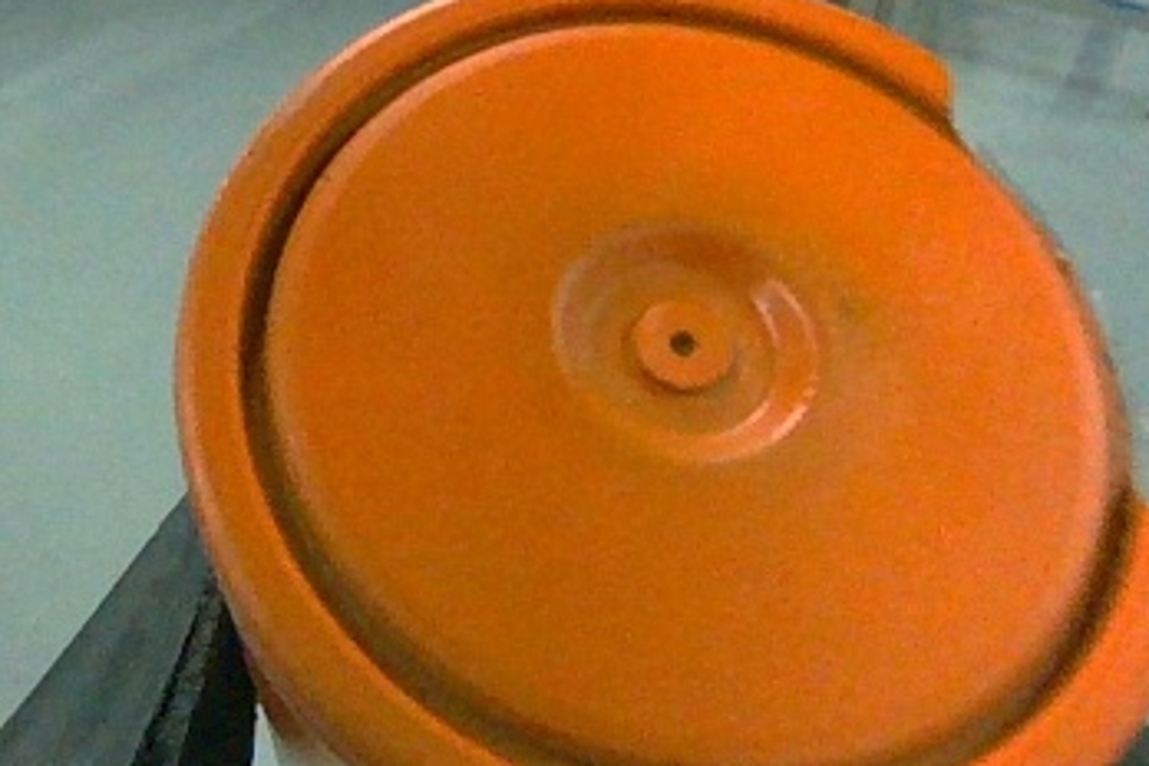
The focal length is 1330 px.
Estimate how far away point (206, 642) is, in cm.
6.9
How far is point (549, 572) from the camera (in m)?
0.06
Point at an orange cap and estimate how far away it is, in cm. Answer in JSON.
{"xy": [655, 447], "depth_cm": 6.4}
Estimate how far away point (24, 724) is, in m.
0.07
